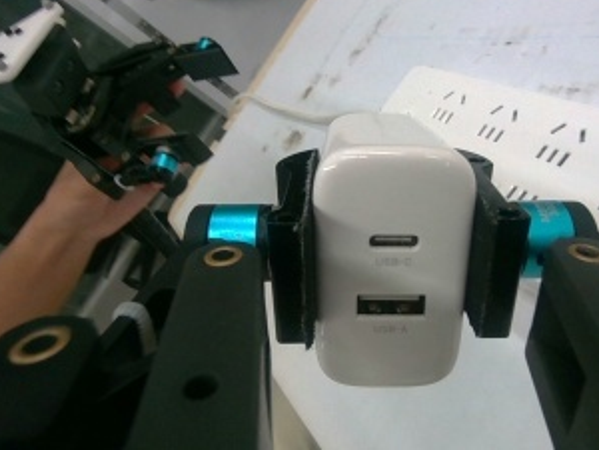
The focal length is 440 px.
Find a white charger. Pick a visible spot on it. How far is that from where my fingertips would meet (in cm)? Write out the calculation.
Where the fingertips would meet: at (379, 234), depth ≈ 11.2 cm
White charger: at (394, 185), depth ≈ 8.6 cm
Ahead = object depth − fingertip depth = 8.6 − 11.2 = -2.6 cm
Right of the fingertips ≈ 0.1 cm
Down from the fingertips ≈ -1.1 cm
Straight-line distance = √(ahead² + right² + down²) = √((-2.6)² + 0.1² + (-1.1)²) = 2.8 cm
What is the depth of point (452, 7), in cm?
37.6
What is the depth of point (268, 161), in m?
0.476
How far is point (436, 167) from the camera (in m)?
0.085
